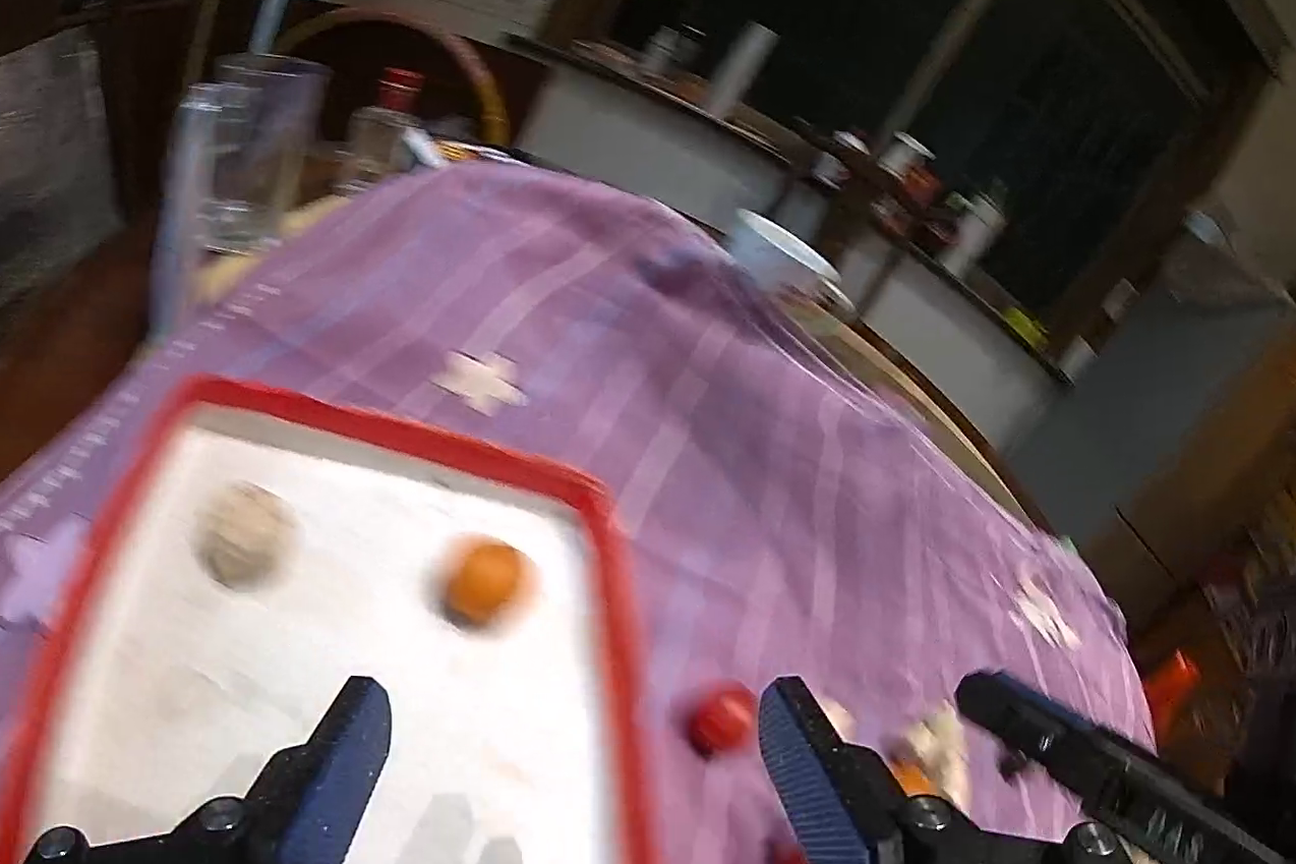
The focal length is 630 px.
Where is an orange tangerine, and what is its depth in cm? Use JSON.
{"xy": [488, 578], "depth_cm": 23.3}
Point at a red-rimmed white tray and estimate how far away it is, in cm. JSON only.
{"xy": [626, 649], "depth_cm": 24.1}
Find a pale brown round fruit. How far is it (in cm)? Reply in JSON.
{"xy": [244, 535], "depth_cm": 20.1}
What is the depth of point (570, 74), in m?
1.278
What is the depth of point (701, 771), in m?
0.248
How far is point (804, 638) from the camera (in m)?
0.327
